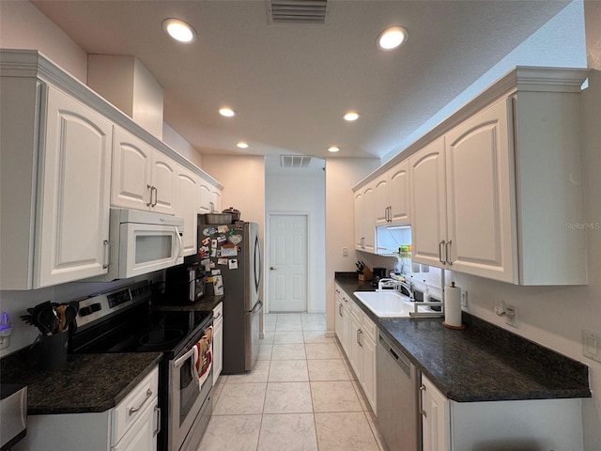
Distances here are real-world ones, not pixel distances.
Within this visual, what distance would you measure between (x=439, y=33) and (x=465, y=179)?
2.85ft

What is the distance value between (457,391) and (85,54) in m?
2.81

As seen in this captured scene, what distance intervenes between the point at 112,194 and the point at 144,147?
1.60 feet

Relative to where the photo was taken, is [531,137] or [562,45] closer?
[531,137]

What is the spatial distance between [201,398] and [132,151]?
6.00 feet

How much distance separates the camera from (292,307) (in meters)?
5.05

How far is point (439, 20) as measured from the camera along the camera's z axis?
4.51ft

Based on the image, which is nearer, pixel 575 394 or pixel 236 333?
pixel 575 394

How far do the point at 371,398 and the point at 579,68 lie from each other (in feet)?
8.00

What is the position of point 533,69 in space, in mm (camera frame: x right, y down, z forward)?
(1018, -682, 1099)

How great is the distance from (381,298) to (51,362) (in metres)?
2.60

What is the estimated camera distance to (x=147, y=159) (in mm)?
1767

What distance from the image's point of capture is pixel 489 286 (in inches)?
63.5

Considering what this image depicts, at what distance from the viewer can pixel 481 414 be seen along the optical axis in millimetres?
1089

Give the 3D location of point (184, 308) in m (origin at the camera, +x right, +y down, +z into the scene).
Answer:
(-1.05, 0.75, 2.28)

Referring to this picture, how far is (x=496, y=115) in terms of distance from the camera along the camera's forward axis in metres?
1.22

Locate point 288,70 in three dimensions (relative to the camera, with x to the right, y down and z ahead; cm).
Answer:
(-8, -110, 180)

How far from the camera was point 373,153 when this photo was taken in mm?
3740

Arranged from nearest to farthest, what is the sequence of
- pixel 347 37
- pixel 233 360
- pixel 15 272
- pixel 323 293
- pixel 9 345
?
pixel 15 272, pixel 9 345, pixel 347 37, pixel 233 360, pixel 323 293

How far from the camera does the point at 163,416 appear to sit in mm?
1447

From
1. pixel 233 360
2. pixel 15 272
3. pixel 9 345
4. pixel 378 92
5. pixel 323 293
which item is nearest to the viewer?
pixel 15 272

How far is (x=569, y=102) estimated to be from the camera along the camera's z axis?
114cm
